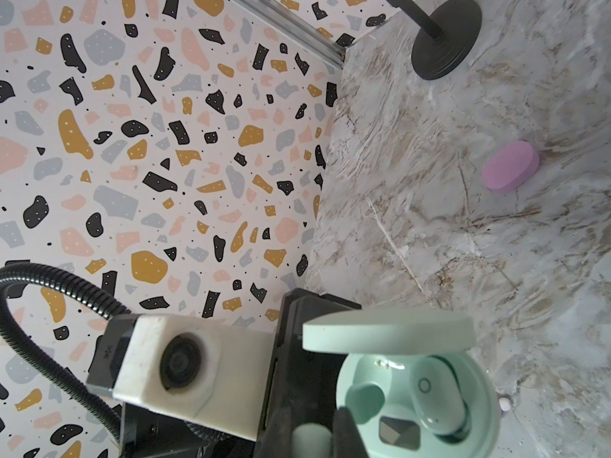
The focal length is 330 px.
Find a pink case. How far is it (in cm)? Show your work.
Pixel: (511, 167)
Opposite edges: (497, 152), (522, 182)
Apparent size = √((522 - 497)² + (182 - 152)²) = 39 px
Actual size ≈ 4.3 cm
Distance = focal length × actual size / apparent size = 330 × 4.3 / 39 = 36.4 cm
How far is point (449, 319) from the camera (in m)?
0.090
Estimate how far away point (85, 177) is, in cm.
56.2
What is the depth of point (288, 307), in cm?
19.2
